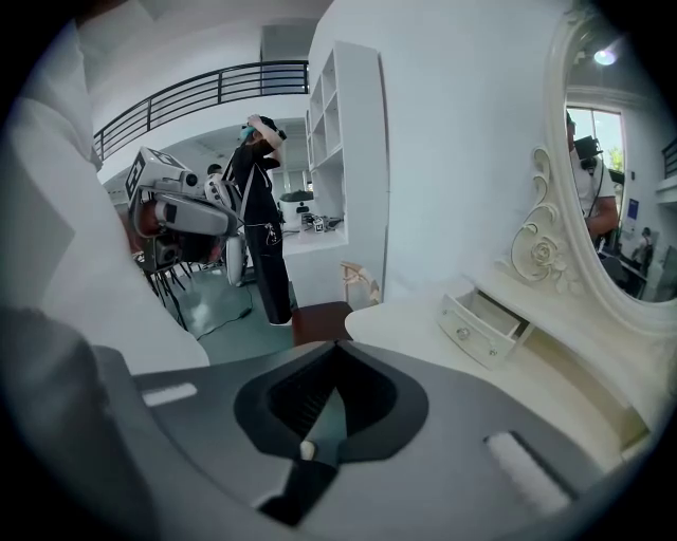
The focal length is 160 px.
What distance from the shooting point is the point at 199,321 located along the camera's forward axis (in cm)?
152.0

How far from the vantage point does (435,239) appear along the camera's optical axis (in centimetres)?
65.7

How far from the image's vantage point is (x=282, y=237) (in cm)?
121.8

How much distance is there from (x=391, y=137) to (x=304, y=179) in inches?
135.44

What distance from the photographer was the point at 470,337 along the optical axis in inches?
10.53

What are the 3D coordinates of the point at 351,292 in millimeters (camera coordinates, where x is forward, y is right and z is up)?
(1035, 95, -162)

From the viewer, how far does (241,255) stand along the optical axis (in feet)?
3.857

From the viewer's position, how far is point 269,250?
1.148 metres

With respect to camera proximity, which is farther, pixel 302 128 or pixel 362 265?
pixel 302 128

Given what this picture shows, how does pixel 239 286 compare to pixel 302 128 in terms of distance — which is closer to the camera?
pixel 239 286

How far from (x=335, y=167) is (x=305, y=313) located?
1.355 m

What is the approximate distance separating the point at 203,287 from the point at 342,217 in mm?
2512

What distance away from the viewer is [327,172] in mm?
1476

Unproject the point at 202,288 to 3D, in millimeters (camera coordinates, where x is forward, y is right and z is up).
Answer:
(2183, -2236, -359)

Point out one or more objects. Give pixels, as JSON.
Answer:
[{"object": "open drawer", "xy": [485, 323]}]

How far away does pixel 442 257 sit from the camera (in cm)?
63.4

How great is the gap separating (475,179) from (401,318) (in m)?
0.533

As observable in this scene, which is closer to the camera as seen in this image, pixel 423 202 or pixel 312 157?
pixel 423 202
